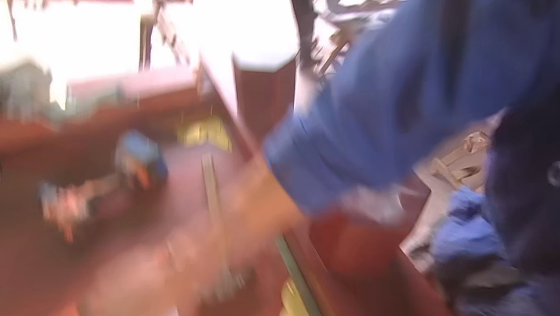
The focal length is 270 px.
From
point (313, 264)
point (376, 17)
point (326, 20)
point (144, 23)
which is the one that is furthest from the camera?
point (326, 20)

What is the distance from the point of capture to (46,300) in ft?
1.462

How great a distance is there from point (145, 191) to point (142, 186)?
0.043 feet

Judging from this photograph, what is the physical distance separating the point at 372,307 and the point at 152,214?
463mm

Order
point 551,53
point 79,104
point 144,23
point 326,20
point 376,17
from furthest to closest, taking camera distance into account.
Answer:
point 326,20 → point 376,17 → point 144,23 → point 79,104 → point 551,53

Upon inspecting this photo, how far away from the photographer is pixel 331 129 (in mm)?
229

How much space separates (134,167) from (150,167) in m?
0.031

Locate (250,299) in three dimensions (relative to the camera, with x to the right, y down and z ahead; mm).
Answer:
(-51, 243, 460)

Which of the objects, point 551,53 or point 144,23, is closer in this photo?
point 551,53

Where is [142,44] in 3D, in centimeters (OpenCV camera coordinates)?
(-98.7, -81.5, 192.3)

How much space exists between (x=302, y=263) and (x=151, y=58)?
209.4 centimetres

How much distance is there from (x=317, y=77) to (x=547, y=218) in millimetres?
2549

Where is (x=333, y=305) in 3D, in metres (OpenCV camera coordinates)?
(0.086, 0.238, 0.432)

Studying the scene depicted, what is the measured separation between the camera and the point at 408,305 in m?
0.415

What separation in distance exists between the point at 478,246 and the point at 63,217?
2.331ft

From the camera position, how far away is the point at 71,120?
26.16 inches

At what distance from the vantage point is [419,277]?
1.427 feet

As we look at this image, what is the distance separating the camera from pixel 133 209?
1.865ft

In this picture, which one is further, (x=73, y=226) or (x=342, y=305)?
(x=73, y=226)

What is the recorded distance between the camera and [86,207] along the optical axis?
0.533 metres

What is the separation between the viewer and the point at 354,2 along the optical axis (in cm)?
225.6

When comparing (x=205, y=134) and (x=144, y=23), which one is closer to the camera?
(x=205, y=134)

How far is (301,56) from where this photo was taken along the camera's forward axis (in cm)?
246.2
